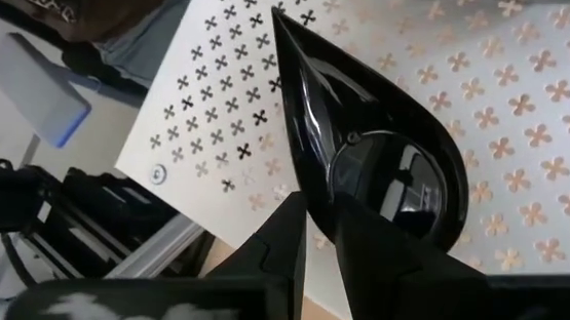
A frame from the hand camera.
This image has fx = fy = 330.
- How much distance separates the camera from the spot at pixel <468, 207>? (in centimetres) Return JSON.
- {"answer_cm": 10.9}
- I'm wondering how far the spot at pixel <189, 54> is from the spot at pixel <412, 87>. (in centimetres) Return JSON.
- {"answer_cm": 10.7}
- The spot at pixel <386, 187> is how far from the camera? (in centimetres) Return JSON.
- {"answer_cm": 11.1}
